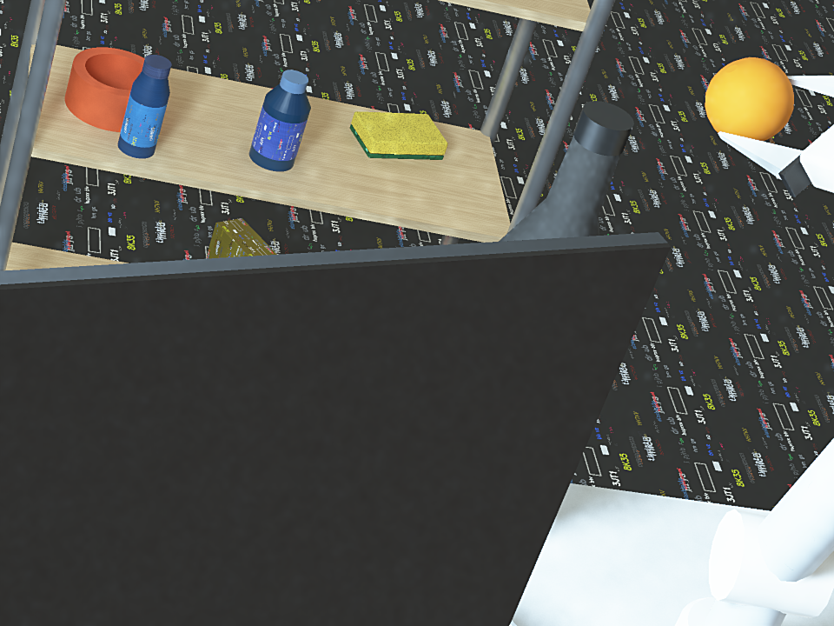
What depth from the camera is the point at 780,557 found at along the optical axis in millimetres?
1258

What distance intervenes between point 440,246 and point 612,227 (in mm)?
2600

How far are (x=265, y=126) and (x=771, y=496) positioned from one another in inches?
32.68

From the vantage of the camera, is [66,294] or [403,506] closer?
[66,294]

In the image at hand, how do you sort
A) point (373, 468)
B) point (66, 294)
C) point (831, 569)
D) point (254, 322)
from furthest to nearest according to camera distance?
point (831, 569) → point (373, 468) → point (254, 322) → point (66, 294)

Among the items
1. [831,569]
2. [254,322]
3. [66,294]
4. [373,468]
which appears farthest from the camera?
[831,569]

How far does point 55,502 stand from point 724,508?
88.8cm

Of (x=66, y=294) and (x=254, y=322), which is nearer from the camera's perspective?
(x=66, y=294)

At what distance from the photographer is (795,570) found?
126.3 cm

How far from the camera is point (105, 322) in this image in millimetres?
628

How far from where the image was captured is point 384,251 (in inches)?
26.43

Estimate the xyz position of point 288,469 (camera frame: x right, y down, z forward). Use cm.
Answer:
(-4.1, 5.0, 70.6)

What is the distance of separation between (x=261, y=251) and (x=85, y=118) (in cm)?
25.8

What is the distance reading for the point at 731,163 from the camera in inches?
139.40

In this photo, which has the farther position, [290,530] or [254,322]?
[290,530]

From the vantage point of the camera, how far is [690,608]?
133.8 cm

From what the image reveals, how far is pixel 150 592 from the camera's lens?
0.71 metres

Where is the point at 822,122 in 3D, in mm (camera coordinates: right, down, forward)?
(686, -323, 3757)

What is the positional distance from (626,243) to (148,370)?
16.7cm

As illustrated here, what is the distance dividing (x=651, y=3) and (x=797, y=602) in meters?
2.77

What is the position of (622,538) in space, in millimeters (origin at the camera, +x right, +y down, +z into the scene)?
(133, 146, 1432)

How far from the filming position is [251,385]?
67.3 cm

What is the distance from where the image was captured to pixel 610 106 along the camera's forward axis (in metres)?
1.25
